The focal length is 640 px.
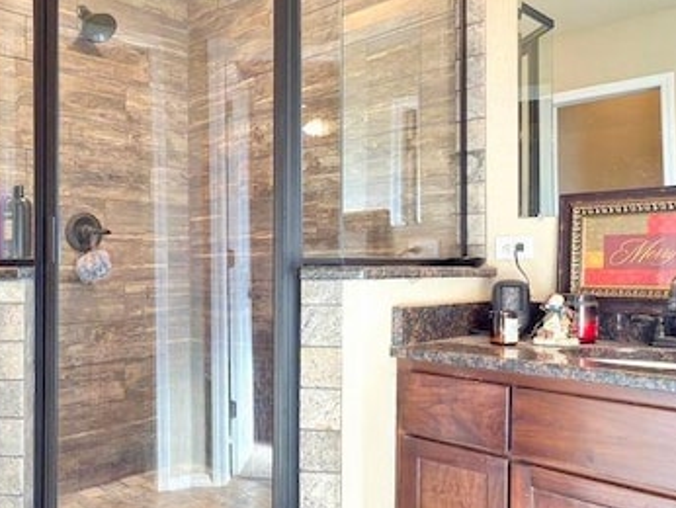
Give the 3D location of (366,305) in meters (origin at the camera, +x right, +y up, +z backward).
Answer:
(0.07, -0.14, -1.79)

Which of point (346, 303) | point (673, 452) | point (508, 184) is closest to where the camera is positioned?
point (673, 452)

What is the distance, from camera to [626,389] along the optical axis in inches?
59.0

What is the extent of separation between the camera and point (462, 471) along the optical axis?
1755 mm

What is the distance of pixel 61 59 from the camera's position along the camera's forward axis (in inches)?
79.0

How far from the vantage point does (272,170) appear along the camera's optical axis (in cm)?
200

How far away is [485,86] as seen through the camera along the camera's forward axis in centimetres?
233

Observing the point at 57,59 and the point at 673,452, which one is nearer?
the point at 673,452

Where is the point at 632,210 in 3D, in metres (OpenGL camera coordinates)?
(0.87, 0.13, -2.07)

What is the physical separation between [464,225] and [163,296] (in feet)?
4.38

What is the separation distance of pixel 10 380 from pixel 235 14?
1602 mm

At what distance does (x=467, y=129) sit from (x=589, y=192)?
1.55 feet

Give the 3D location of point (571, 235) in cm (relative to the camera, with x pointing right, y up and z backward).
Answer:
(73, 6, -216)

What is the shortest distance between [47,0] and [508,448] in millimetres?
1870

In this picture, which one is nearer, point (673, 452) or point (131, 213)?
point (673, 452)

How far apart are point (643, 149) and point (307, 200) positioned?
3.36 feet

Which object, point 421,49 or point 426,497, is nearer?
point 426,497

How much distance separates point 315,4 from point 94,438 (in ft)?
5.89

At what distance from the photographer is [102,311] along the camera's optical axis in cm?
250

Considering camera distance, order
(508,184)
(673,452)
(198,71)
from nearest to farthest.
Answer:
(673,452), (508,184), (198,71)

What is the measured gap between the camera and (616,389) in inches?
59.6

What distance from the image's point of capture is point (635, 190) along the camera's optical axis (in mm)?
2064

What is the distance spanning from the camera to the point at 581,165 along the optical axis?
216 centimetres
